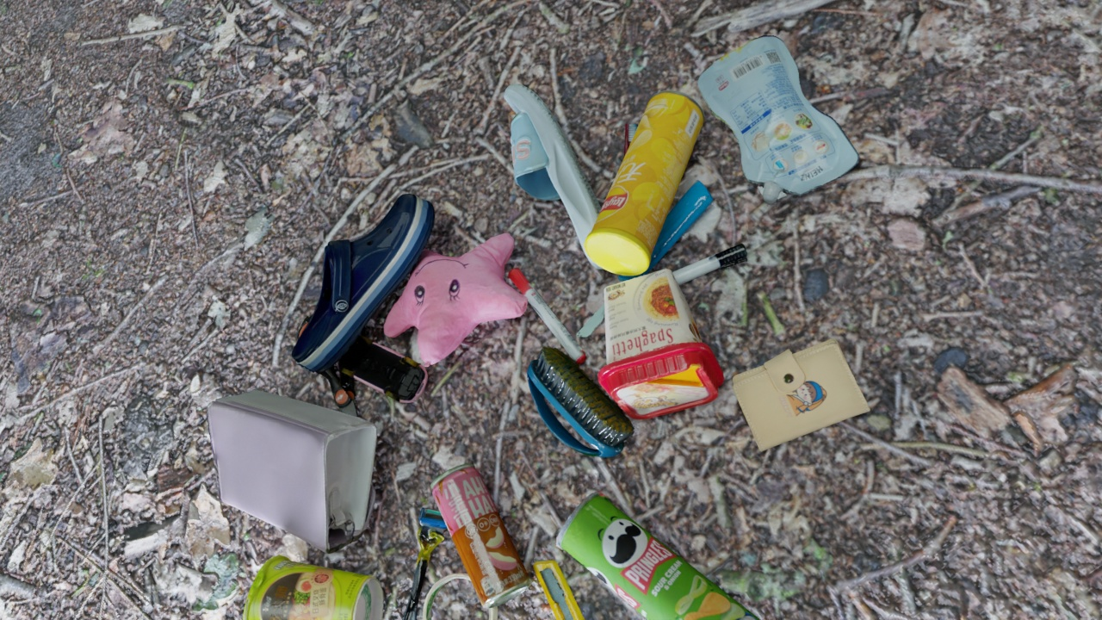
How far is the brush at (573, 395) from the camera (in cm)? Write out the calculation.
Opposite edges: (530, 364), (619, 453)
Actual size across the view ≈ 13.9 cm
Size in pixels = √((619 − 530)² + (453 − 364)²) = 126 px
Focal length ≈ 790 px
Distance = focal length × actual size / size in pixels = 790 × 13.9 / 126 = 87.2 cm
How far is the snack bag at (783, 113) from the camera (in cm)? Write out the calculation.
Opposite edges: (728, 54), (816, 187)
Actual size across the view ≈ 17.8 cm
Size in pixels = √((816 − 728)² + (187 − 54)²) = 159 px
Distance = focal length × actual size / size in pixels = 790 × 17.8 / 159 = 88.4 cm
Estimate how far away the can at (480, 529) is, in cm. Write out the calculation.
Opposite edges: (449, 469), (510, 599)
Actual size across the view ≈ 15.7 cm
Size in pixels = √((510 − 449)² + (599 − 469)²) = 144 px
Distance = focal length × actual size / size in pixels = 790 × 15.7 / 144 = 86.1 cm
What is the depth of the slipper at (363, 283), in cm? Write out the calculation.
Opposite edges: (422, 198), (293, 358)
Actual size across the view ≈ 25.0 cm
Size in pixels = √((422 − 293)² + (358 − 198)²) = 206 px
Distance = focal length × actual size / size in pixels = 790 × 25.0 / 206 = 95.9 cm
